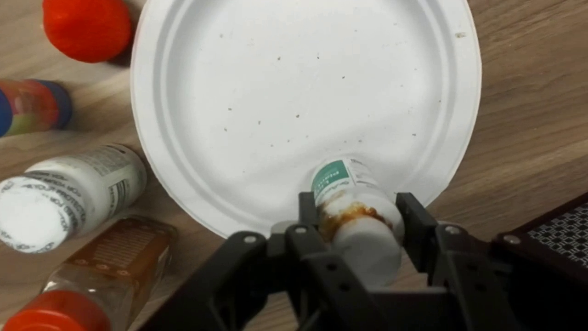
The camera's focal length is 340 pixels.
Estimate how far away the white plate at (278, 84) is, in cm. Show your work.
Real span ≈ 21.8 cm
Edge pixels: (135, 118), (475, 118)
Span in pixels = 475 − 135 = 340 px
Depth = focal length × real span ÷ span in pixels = 340 × 21.8 ÷ 340 = 21.8 cm
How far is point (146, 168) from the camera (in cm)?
24.2
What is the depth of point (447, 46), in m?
0.21
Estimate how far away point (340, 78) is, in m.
0.23
